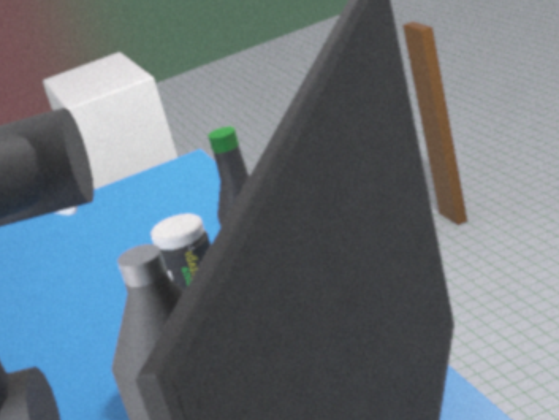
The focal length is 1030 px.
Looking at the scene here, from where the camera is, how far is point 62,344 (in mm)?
1251

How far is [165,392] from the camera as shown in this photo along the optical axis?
334mm

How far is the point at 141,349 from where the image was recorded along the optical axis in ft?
2.240

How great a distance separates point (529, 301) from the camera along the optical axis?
2.801 meters

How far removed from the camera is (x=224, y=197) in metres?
1.121

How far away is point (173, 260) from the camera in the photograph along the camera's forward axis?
1.123 metres
